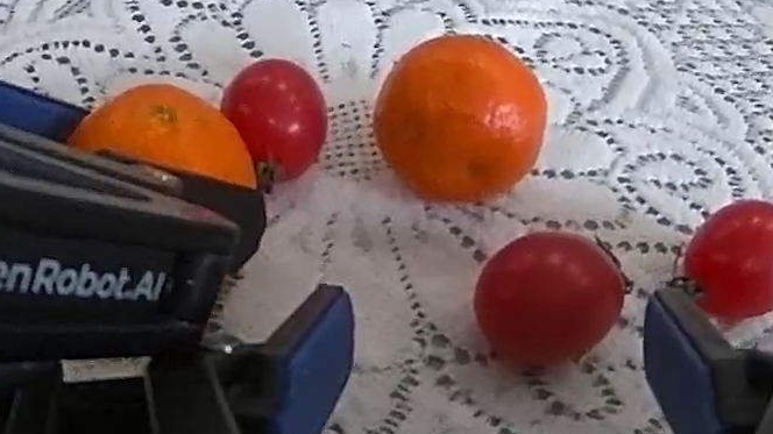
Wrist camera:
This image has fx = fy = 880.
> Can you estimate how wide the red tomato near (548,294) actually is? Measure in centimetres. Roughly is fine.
3
